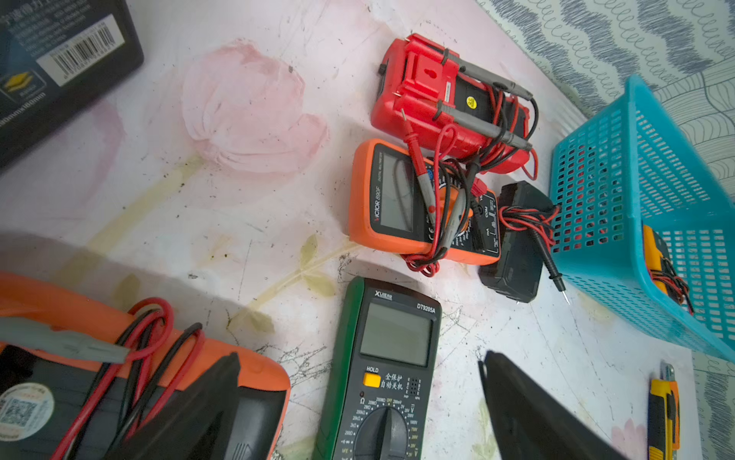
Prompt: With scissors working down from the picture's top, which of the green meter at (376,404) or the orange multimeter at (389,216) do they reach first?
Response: the orange multimeter

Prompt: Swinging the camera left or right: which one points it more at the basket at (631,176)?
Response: right

